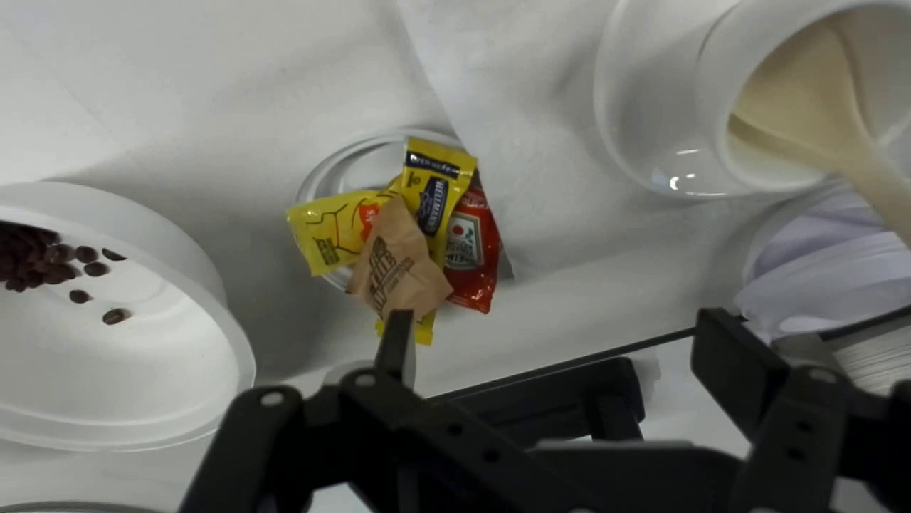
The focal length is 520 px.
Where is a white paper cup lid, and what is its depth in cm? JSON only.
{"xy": [366, 167], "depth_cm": 22.2}
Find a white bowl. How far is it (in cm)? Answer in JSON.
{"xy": [164, 342], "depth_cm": 28.1}
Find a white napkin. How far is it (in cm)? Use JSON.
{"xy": [527, 107], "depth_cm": 20.6}
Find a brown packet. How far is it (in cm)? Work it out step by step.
Position in the image: (398, 259)
Edges: (369, 235), (419, 320)
Apparent span = √((419 − 369)² + (320 − 235)²) = 99 px
True span ≈ 4.2 cm
Depth = focal length × true span ÷ apparent span = 520 × 4.2 ÷ 99 = 22.1 cm
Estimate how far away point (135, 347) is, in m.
0.28
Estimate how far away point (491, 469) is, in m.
0.08
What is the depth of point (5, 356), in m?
0.25
